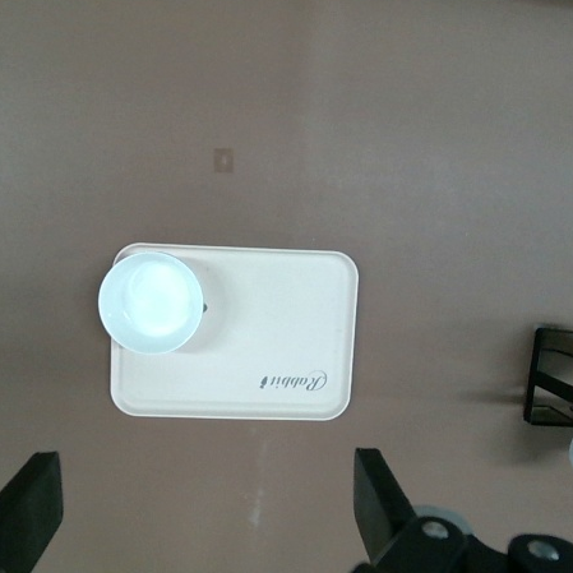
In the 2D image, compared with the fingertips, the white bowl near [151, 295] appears higher.
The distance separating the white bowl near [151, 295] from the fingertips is 18 inches.
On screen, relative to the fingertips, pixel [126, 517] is lower.
